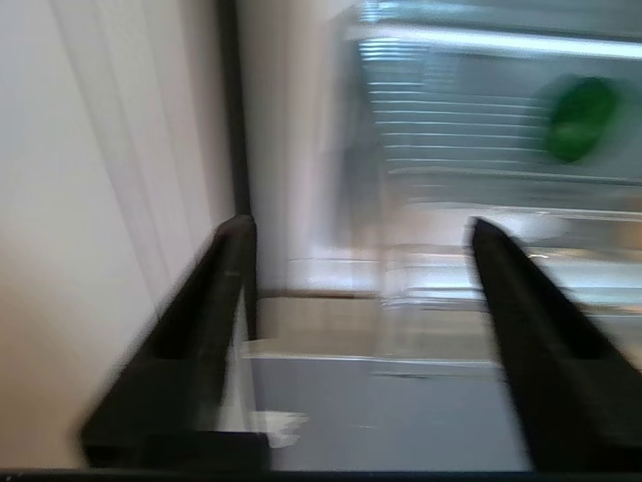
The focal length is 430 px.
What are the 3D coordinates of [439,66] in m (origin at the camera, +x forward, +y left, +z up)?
(0.260, -0.071, 0.105)

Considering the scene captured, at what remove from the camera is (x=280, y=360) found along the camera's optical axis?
332 millimetres

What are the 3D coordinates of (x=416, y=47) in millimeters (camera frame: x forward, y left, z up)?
(251, -55, 113)

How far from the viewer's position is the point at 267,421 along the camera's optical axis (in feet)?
1.323

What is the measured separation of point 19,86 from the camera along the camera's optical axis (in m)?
0.270

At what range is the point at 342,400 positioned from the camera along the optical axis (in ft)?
1.220

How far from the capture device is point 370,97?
0.271 m

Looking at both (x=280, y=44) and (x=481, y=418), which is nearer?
(x=280, y=44)

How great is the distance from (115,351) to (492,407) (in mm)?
396

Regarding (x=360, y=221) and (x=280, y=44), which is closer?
(x=280, y=44)

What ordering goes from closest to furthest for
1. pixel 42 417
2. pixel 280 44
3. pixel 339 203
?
pixel 280 44, pixel 339 203, pixel 42 417

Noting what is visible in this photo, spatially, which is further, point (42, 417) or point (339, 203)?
point (42, 417)

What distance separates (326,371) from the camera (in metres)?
0.342

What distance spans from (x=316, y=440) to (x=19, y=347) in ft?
1.119

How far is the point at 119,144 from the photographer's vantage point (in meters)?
0.299

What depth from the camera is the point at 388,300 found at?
1.241 ft

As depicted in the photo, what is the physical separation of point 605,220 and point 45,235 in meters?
0.454

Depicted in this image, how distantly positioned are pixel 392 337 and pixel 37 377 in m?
0.442

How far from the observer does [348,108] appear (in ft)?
0.900

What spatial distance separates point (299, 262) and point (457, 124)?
158 millimetres

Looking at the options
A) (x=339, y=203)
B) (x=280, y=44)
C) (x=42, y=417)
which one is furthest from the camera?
(x=42, y=417)

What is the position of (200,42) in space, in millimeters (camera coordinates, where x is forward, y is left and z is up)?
(254, 71, 117)

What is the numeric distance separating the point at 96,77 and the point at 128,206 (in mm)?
103
